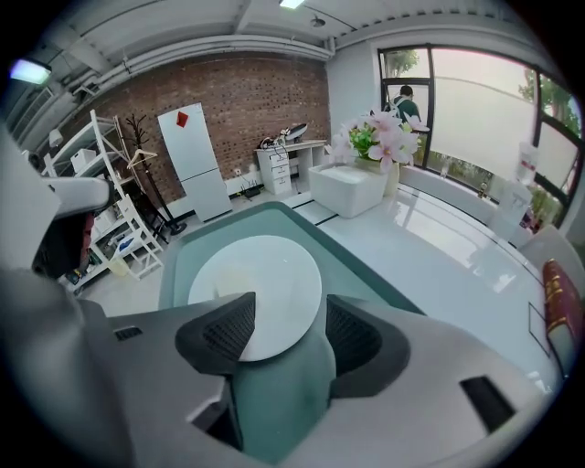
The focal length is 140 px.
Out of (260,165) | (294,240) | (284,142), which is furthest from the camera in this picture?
(260,165)

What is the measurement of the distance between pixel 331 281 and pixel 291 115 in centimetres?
301.8

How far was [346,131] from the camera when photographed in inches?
10.72

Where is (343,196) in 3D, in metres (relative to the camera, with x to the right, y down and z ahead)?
(0.091, -0.055, 0.222)

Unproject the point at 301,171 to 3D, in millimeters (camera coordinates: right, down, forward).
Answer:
(238, -1171, 2668)

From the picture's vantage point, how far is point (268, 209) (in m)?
0.294

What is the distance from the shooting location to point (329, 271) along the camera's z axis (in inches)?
6.34

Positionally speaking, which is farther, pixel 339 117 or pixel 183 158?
pixel 339 117

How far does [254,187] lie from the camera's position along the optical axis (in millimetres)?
2530

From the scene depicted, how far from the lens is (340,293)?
0.449 feet

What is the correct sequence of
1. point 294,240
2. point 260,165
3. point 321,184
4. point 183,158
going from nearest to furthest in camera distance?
point 294,240 < point 321,184 < point 183,158 < point 260,165

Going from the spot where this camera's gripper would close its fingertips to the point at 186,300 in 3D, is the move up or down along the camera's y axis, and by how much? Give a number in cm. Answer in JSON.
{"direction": "down", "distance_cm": 4.1}

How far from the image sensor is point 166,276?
0.163 m

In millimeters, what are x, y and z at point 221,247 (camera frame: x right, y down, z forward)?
(-115, 31, 220)

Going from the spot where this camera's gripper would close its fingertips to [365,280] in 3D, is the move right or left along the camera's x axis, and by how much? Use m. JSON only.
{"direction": "right", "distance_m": 0.093}

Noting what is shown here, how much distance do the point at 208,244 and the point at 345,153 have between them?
319mm

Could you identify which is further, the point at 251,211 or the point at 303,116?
the point at 303,116

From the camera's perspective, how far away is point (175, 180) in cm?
180.7

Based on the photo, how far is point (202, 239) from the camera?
23.8cm

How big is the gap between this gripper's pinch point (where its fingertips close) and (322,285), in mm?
62

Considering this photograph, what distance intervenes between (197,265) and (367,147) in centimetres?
38.5

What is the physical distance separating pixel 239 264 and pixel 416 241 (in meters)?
0.269

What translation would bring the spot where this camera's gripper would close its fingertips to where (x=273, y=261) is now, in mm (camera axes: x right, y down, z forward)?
(-13, -10, 70)

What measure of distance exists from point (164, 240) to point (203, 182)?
0.986 meters

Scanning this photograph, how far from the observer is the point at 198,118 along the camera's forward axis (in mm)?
1166

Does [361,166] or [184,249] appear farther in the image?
[361,166]

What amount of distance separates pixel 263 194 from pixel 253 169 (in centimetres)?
52.9
